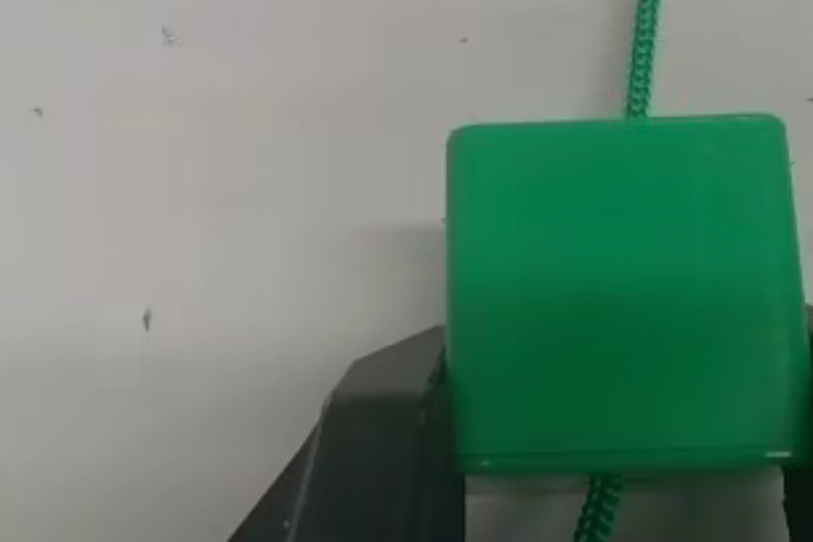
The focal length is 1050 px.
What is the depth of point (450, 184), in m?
0.088
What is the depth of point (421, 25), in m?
0.126
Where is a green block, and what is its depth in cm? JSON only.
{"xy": [625, 301], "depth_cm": 8.3}
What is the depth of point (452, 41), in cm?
12.5
